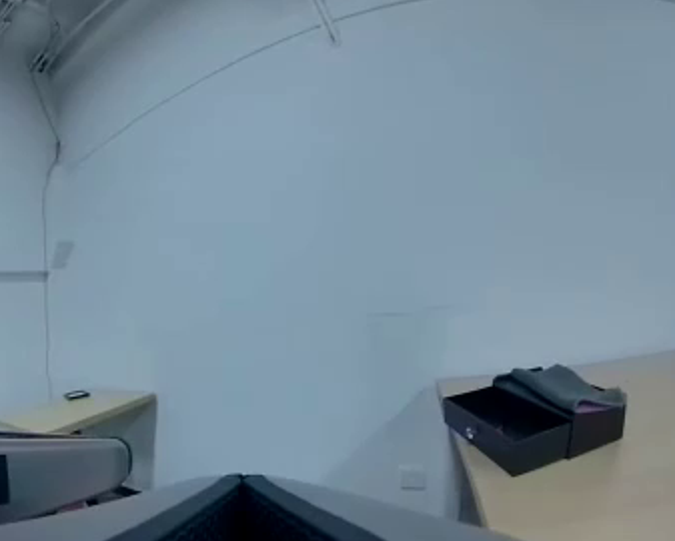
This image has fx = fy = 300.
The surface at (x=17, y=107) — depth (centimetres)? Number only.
106.4
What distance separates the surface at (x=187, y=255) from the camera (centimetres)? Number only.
110.9
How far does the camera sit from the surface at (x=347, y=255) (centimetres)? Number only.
99.9
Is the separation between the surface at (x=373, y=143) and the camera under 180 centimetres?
yes
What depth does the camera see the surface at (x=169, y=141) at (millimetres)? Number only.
1161
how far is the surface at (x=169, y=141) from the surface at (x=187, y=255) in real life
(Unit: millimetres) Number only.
535
